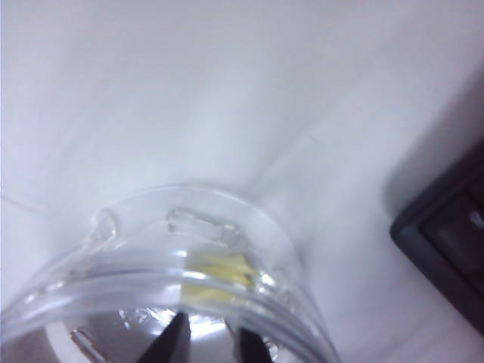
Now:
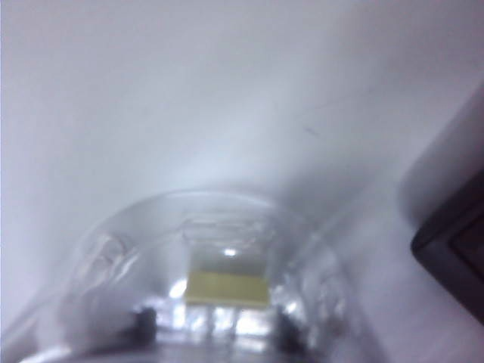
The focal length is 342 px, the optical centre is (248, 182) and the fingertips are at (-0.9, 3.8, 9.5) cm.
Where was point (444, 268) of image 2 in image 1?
[414, 249]
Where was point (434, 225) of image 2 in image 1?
[408, 213]
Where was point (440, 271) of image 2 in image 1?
[412, 251]
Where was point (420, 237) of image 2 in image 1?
[397, 224]
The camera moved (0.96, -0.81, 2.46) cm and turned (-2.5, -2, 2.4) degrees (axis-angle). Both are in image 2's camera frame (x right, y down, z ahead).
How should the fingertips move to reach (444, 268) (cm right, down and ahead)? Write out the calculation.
Same point in image 1: (414, 249)
Lens distortion: small
Corrected for the turn = (414, 249) rotated by (2.5, 2, -2.4) degrees = (430, 227)
Disparity in y = 227 − 268 = -41 px
Pixels from centre = 227 − 182 = 45 px
Depth = (focal length × move down − pixels from centre × move ahead) / disparity = (342 × (-0.81) − 45 × 2.46) / (-41) = (-277.02 − 110.7) / (-41) = -387.72 / (-41) = 9.5 cm
Right of the camera = (x − centre x) × depth / focal length = (444 − 248) × 9.5 / 342 = 5.4 cm
Down from the camera = (y − centre y) × depth / focal length = (268 − 182) × 9.5 / 342 = 2.4 cm
From the fingertips = (right, down, depth) − fingertips = (5.4, 2.4, 9.5) − (-0.9, 3.8, 9.5) = (6.3, -1.4, 0.0) cm
Between the fingers? no
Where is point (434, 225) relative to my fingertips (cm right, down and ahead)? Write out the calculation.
Same point in image 1: (408, 213)
Lens distortion: small
Corrected for the turn = (408, 213) rotated by (2.5, 2, -2.4) degrees = (423, 191)
Disparity in y = 191 − 225 = -34 px
Pixels from centre = 191 − 182 = 9 px
Depth = (focal length × move down − pixels from centre × move ahead) / disparity = (342 × (-0.81) − 9 × 2.46) / (-34) = (-277.02 − 22.14) / (-34) = -299.16 / (-34) = 8.8 cm
Right of the camera = (x − centre x) × depth / focal length = (434 − 248) × 8.8 / 342 = 4.8 cm
Down from the camera = (y − centre y) × depth / focal length = (225 − 182) × 8.8 / 342 = 1.1 cm
From the fingertips = (right, down, depth) − fingertips = (4.8, 1.1, 8.8) − (-0.9, 3.8, 9.5) = (5.7, -2.7, -0.7) cm
Between the fingers? no
